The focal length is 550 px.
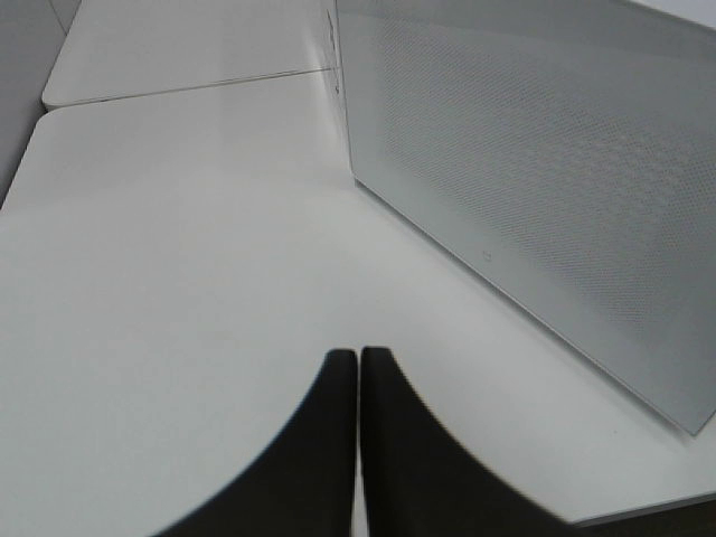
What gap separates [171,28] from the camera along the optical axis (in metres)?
0.823

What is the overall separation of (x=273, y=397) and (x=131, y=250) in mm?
207

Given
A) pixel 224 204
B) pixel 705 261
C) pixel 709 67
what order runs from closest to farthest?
pixel 709 67 → pixel 705 261 → pixel 224 204

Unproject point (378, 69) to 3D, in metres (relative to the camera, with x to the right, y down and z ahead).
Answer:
(0.017, -0.132, 0.419)

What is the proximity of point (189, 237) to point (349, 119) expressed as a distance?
179 millimetres

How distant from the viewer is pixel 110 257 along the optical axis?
1.605 ft

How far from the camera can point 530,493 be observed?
328 millimetres

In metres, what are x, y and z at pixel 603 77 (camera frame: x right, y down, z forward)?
(0.117, -0.079, 0.265)

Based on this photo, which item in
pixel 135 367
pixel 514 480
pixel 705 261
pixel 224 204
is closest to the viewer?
pixel 705 261

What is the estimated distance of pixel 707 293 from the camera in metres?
0.274

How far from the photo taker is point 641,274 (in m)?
0.302

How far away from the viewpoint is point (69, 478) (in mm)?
355

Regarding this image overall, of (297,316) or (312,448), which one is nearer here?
(312,448)

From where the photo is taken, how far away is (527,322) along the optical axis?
410mm

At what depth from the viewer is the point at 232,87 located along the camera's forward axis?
678 millimetres

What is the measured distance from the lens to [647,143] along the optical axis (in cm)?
26.2

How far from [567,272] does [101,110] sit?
0.563 metres

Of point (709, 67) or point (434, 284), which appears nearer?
point (709, 67)

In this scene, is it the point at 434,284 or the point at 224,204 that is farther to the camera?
the point at 224,204

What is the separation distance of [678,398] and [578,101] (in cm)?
18.5

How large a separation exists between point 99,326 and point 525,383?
1.063 feet

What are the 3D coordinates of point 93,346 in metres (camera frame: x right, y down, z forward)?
(-0.201, 0.078, 0.425)

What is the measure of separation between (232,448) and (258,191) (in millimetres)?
255
